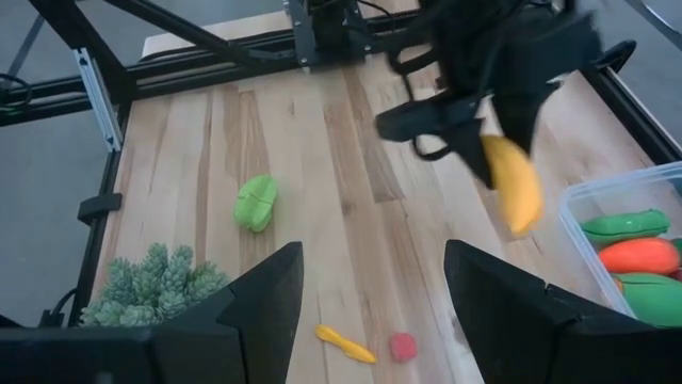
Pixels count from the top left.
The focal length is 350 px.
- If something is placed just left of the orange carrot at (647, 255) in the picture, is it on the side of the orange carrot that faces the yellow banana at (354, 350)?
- Yes.
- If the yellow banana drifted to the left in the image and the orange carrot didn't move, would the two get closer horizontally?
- No.
